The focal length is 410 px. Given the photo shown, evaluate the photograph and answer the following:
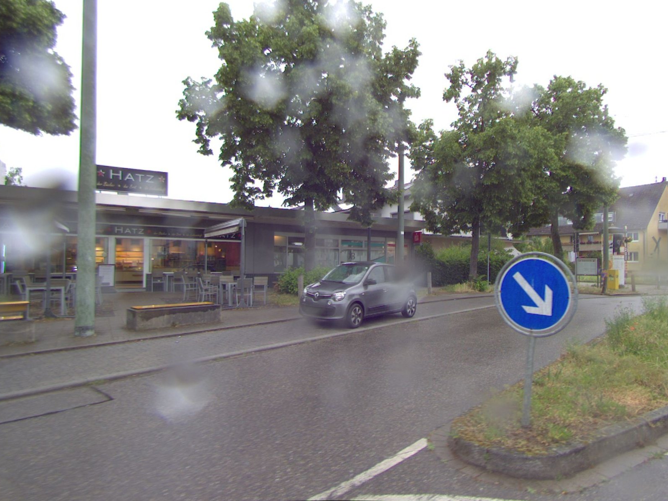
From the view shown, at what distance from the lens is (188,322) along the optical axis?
9449 mm

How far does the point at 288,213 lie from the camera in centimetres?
2046

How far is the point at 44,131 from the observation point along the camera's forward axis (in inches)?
532

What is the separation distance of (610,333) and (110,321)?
10.2 meters

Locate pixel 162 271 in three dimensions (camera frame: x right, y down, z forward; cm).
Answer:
(-778, 93, 1870)

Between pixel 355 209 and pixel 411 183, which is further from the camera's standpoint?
pixel 411 183

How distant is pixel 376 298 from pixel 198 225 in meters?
12.2

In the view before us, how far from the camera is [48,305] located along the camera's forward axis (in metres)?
12.0

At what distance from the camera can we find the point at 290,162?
15.9 meters

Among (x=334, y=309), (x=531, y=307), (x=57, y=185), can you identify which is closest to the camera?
(x=531, y=307)

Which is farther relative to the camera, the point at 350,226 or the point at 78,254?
the point at 350,226

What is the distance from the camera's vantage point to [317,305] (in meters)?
9.89

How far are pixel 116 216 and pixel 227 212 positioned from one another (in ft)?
15.2

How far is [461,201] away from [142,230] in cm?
1514

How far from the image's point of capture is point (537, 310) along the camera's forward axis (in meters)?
3.39

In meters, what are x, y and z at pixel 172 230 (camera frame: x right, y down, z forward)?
(-7.50, -0.88, 19.16)

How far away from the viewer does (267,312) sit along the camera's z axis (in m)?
11.1

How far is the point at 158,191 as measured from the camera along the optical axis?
17.8m

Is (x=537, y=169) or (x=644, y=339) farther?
(x=537, y=169)

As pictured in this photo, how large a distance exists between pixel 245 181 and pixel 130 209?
215 inches

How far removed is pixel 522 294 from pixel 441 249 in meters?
27.1

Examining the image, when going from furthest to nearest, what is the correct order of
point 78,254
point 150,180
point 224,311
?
point 150,180, point 224,311, point 78,254

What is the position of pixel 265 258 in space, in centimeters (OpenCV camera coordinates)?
(-355, 38, 2141)
